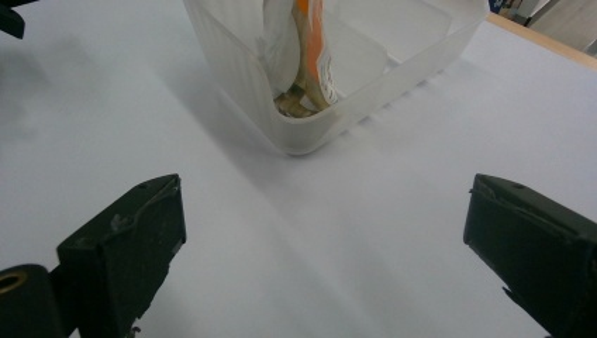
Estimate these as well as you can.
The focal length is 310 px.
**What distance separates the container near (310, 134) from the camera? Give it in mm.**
Approximately 204 mm.

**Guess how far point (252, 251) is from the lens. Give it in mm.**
Approximately 195 mm.

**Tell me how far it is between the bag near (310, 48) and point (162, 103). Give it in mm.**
Approximately 149 mm.

